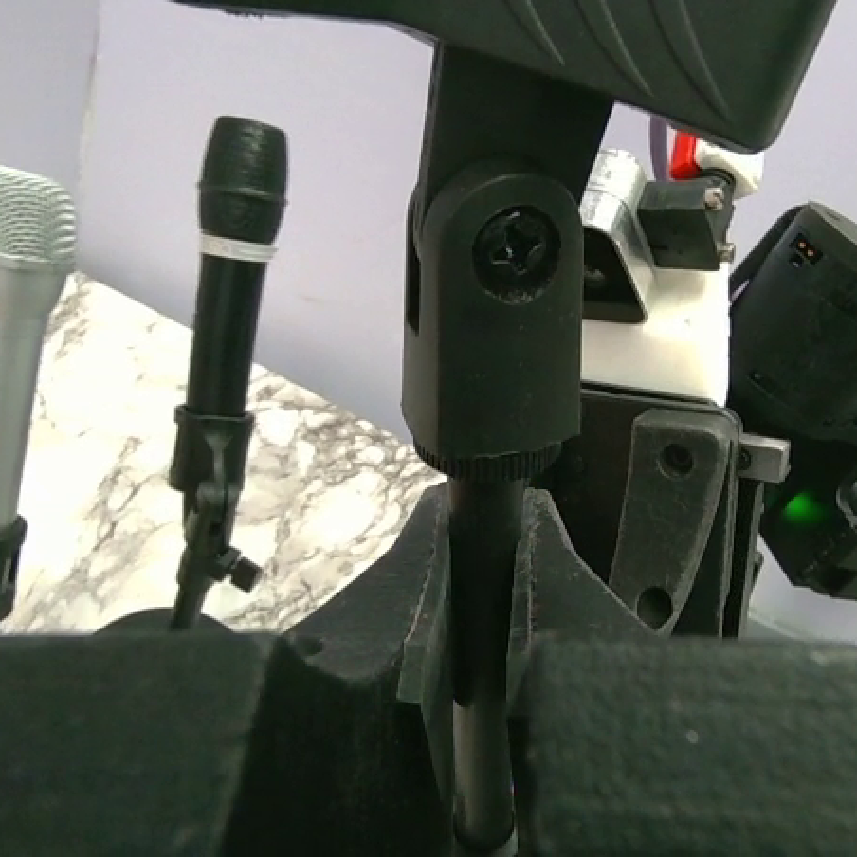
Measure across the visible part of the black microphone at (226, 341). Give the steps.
Physical size ≈ 25.7 cm
Opposite edges: (209, 589), (243, 120)
Size in the image = √((243 - 209)² + (589 - 120)²) = 470 px
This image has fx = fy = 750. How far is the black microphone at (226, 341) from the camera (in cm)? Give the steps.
Distance = focal length × physical size / size in the image = 750 × 25.7 / 470 = 41.0 cm
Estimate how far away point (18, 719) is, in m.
0.032
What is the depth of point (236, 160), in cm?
38.0
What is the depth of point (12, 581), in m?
0.344
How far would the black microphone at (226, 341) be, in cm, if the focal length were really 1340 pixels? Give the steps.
Distance = focal length × physical size / size in the image = 1340 × 25.7 / 470 = 73.3 cm
